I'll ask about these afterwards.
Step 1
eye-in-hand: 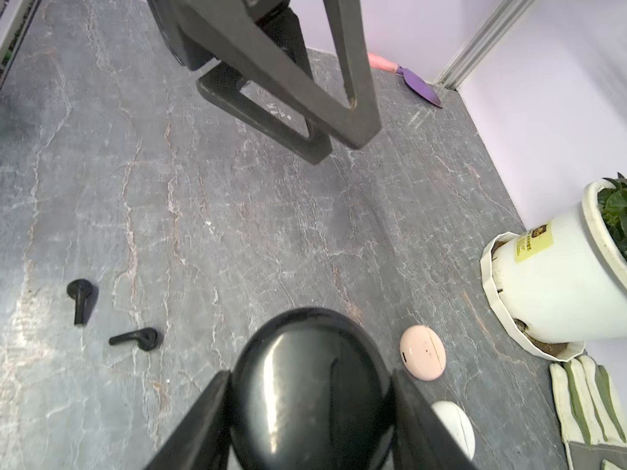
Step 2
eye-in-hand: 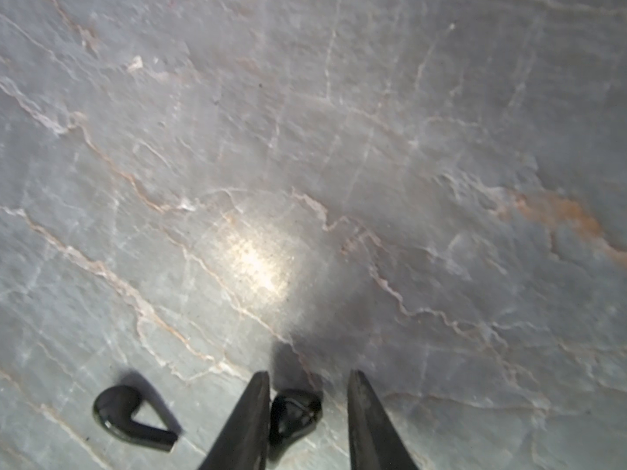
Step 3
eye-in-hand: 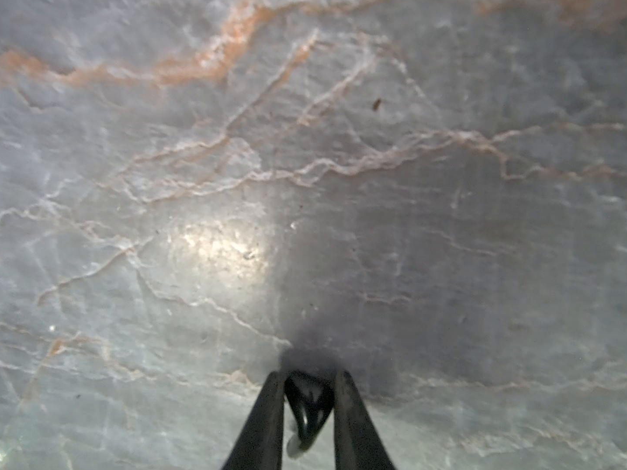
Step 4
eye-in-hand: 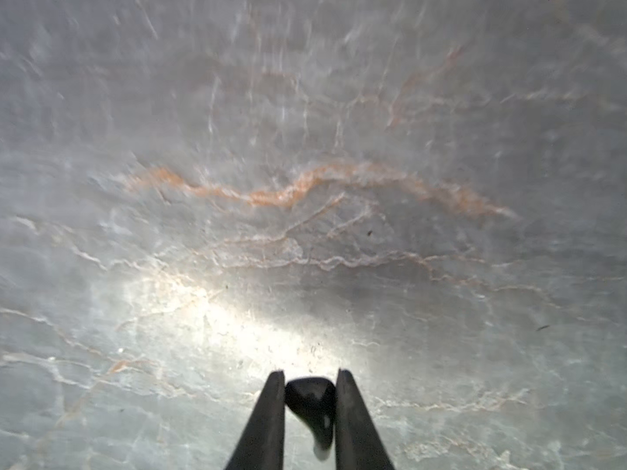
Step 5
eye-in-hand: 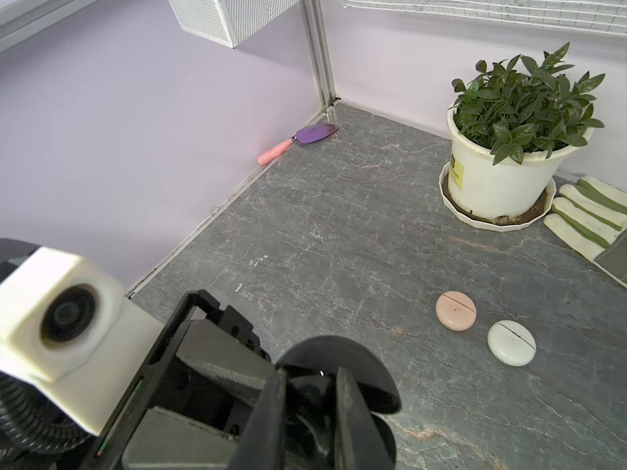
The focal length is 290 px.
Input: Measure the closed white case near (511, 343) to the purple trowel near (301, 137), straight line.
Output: 0.532 m
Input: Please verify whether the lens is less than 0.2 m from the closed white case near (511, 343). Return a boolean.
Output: false
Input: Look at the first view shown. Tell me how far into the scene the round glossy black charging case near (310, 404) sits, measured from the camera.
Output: 0.081 m
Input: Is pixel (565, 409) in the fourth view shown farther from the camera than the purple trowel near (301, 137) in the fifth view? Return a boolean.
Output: false
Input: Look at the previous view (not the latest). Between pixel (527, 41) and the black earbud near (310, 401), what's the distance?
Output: 0.159 m
